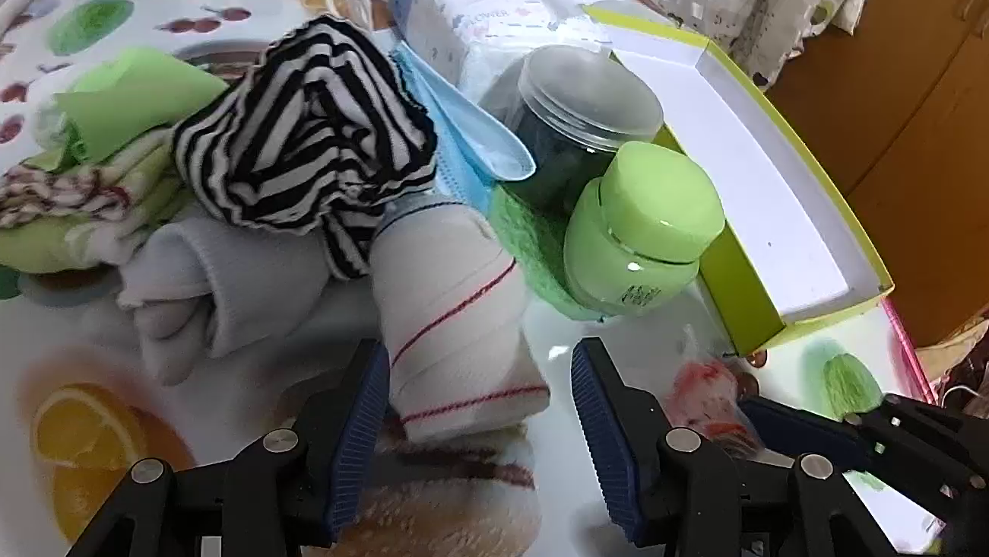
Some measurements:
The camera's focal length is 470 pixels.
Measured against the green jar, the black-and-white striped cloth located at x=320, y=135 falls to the left in the image.
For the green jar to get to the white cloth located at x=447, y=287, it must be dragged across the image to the left.
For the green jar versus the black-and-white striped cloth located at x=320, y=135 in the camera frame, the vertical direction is down.
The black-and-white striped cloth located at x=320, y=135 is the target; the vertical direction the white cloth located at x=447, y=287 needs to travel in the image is up.
